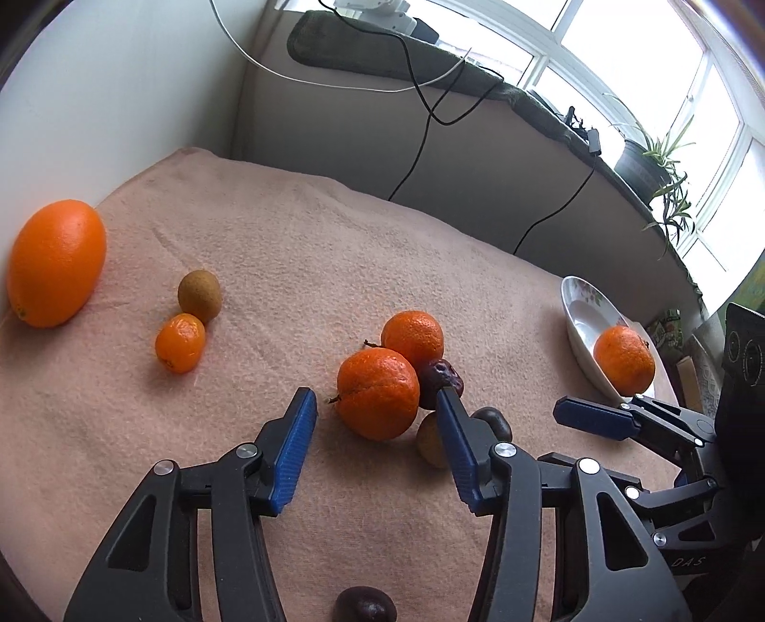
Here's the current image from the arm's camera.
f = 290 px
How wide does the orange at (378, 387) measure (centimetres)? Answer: 3.3 centimetres, roughly.
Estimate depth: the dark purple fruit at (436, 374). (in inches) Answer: Around 5.1 inches.
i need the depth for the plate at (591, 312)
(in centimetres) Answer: 28.6 centimetres or so.
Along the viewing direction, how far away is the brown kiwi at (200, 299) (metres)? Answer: Looks like 0.124 metres.
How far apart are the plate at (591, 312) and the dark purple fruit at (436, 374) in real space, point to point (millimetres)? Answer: 282 millimetres or so.
